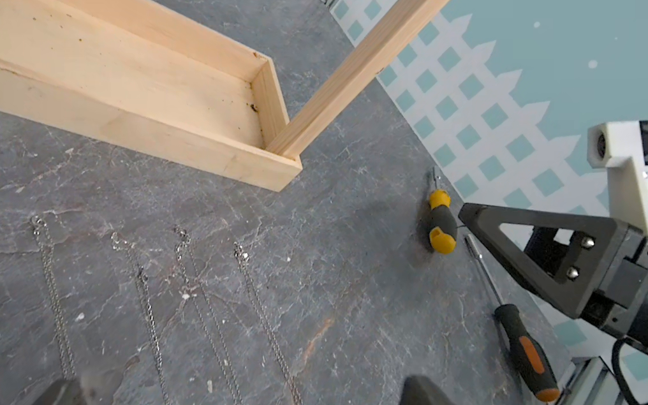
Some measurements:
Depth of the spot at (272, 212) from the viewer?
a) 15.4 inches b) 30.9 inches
a) 15.4 inches
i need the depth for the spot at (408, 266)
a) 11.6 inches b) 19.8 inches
b) 19.8 inches
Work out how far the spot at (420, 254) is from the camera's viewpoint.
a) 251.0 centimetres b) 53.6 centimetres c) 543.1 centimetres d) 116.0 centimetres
b) 53.6 centimetres
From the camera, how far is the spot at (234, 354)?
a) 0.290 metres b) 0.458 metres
a) 0.290 metres
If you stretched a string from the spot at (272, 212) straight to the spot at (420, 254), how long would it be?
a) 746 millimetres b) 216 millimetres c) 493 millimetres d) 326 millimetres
b) 216 millimetres
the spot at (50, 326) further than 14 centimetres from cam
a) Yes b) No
a) Yes
